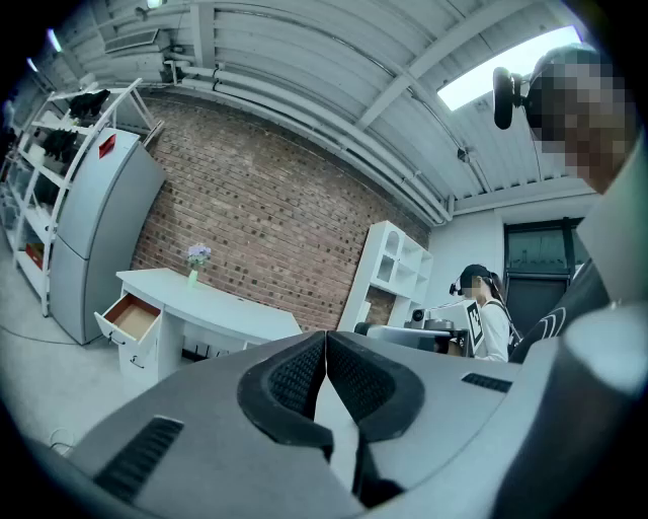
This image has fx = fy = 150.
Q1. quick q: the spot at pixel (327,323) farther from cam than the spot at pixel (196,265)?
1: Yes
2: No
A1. 1

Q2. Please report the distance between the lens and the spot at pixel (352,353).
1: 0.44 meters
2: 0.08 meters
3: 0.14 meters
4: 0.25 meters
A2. 2

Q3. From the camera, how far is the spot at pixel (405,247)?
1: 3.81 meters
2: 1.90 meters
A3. 2

